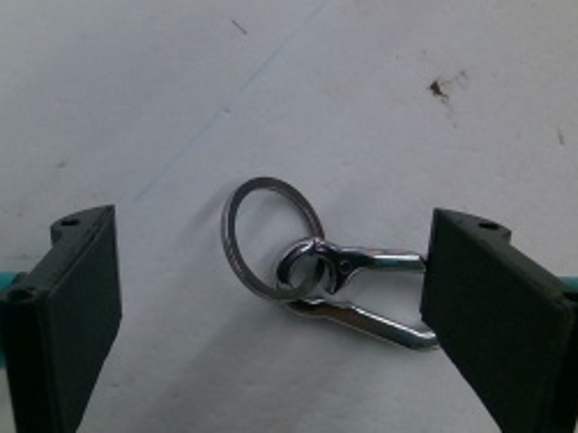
- Estimate the real-world distance between the snap clasp at pixel (272, 242) and pixel (452, 74).
- ~7.1cm.
- The snap clasp at pixel (272, 242) is less than 30cm from camera, true? Answer yes or no.
- Yes.
- is the camera less than 11cm away from pixel (452, 74)
Answer yes or no.
- No.
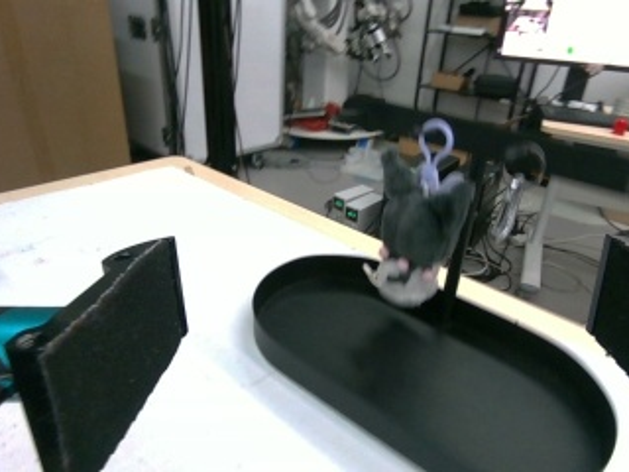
- Estimate the real-world distance between pixel (52, 26) and the small dark grey plush toy at pixel (421, 240).
- ~191.1cm.
- The black oval tray at pixel (472, 392) is less than 40cm from camera, true? Answer yes or no.
- Yes.
- is the camera less than 70cm away from the small dark grey plush toy at pixel (421, 240)
Answer yes or no.
- Yes.
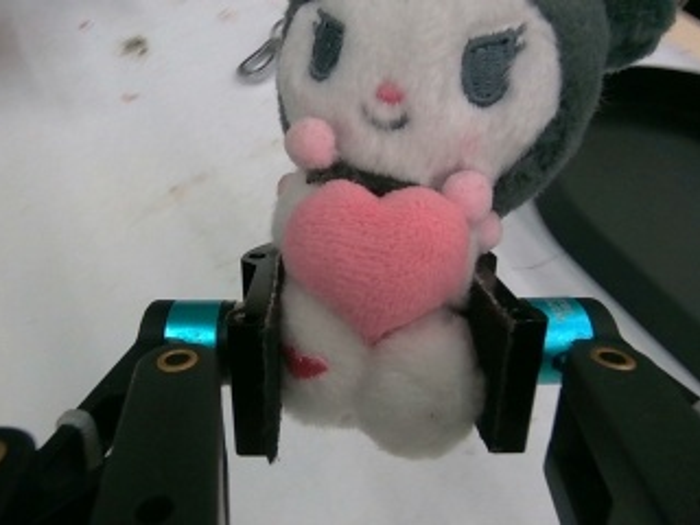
- Estimate the real-world distance between pixel (1, 353) and the plush doll at pixel (399, 219).
- ~23.4cm.
- The plush doll at pixel (399, 219) is less than 3cm from camera, true? Answer yes or no.
- No.
- is the camera less than 10cm away from pixel (580, 434)
Answer yes or no.
- Yes.
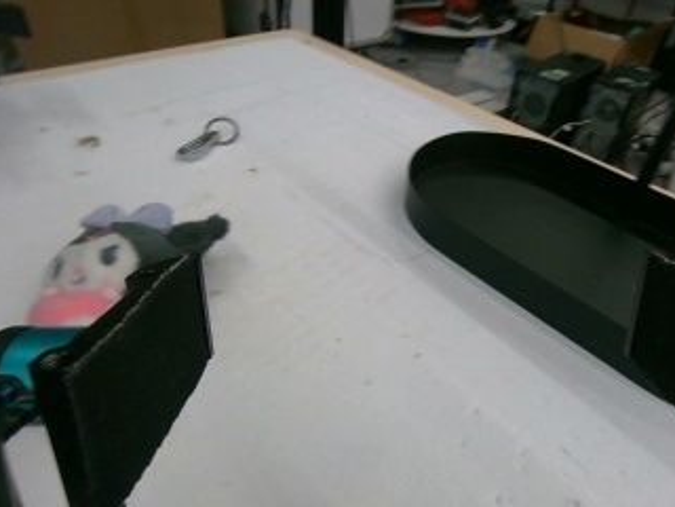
- Estimate the real-world distance between pixel (437, 30) and the oval black tray at pixel (555, 227).
- ~269.1cm.
- The oval black tray at pixel (555, 227) is less than 80cm from camera, true? Answer yes or no.
- Yes.
- is the camera less than 10cm away from pixel (102, 370)
Answer yes or no.
- Yes.
